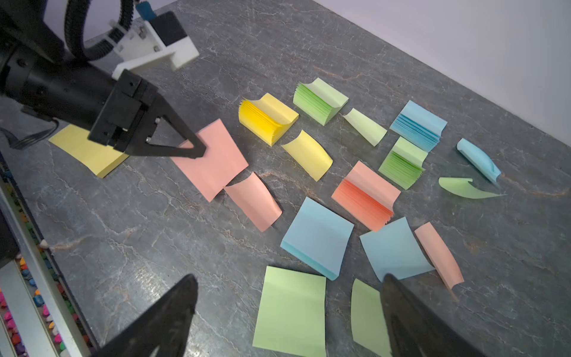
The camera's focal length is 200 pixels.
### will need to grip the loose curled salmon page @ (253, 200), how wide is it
My estimate is 4.7 centimeters.

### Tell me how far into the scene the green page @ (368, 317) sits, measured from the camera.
Estimated at 24.5 centimeters.

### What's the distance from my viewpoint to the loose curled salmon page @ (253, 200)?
Roughly 30.1 centimeters from the viewpoint.

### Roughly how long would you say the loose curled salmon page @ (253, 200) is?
I'd say 7.9 centimeters.

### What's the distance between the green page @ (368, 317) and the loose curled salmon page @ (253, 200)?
Approximately 20.5 centimeters.

